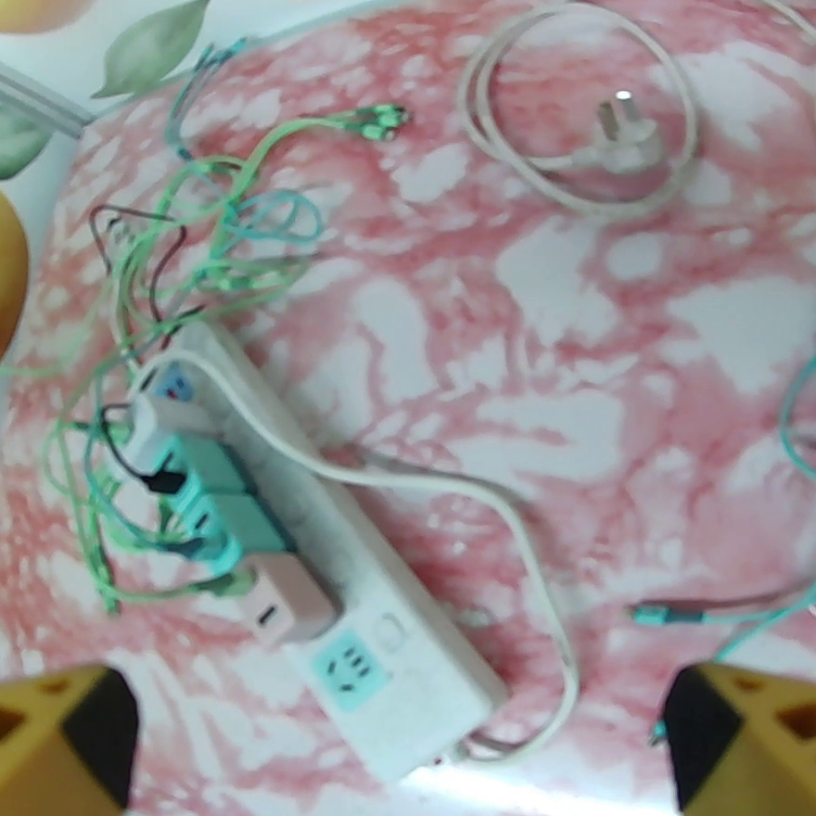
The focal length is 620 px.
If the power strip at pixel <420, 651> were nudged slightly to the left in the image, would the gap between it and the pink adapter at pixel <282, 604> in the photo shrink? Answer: yes
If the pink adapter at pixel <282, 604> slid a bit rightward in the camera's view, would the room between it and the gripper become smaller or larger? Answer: smaller
